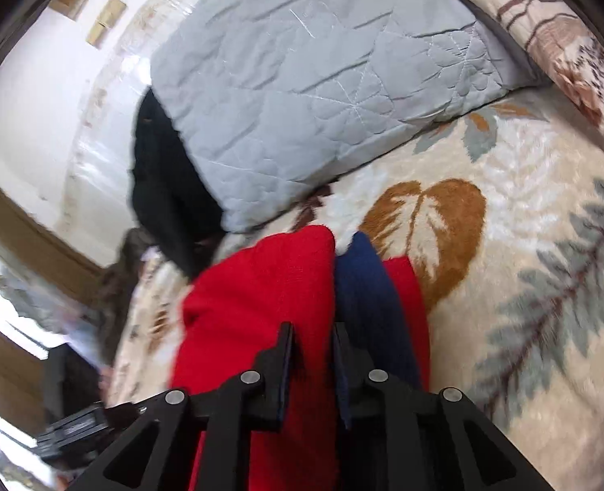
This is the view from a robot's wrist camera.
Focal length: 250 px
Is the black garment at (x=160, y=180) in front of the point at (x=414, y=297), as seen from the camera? No.
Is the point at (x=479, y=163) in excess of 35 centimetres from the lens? No.
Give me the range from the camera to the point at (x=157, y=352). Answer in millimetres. Roughly 365 millimetres.
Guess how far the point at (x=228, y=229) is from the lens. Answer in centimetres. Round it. Roughly 37 centimetres.
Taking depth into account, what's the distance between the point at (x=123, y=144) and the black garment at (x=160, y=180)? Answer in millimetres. Roughly 1333 millimetres.
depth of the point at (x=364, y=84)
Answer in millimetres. Roughly 196 millimetres.
